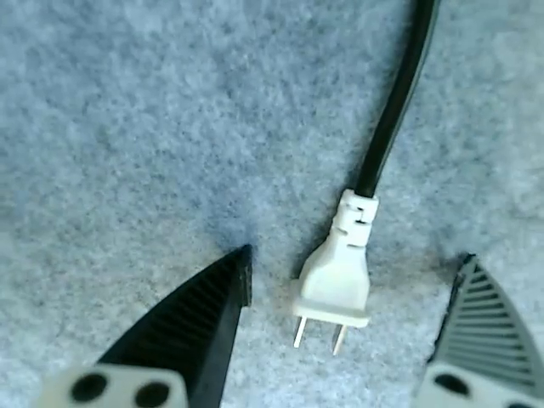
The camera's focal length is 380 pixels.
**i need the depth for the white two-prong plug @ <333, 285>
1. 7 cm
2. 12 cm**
2

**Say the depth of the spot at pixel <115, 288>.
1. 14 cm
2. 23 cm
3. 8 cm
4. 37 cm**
1

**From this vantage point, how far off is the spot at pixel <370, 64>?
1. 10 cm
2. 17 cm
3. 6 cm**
1

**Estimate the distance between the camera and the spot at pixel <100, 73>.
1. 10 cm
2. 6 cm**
1

